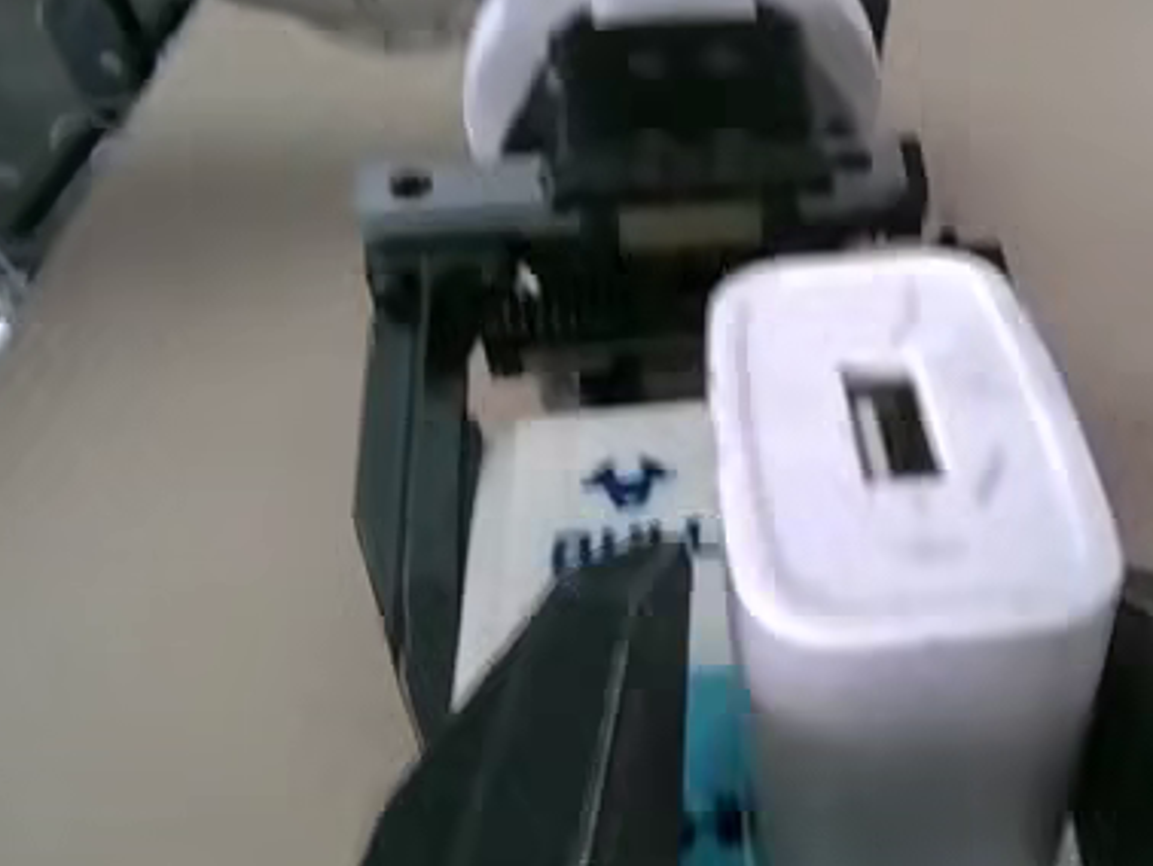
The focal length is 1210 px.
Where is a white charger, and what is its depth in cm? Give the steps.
Pixel: (928, 568)
Endpoints: (735, 645), (1111, 610)
Size in pixels = √((1111 - 735)² + (645 - 610)²) = 378 px
Real size ≈ 2.4 cm
Depth = focal length · real size / size in pixels = 1210 · 2.4 / 378 = 7.7 cm
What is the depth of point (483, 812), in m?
0.066
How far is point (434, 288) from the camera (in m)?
0.163
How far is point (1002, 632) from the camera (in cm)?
7.4
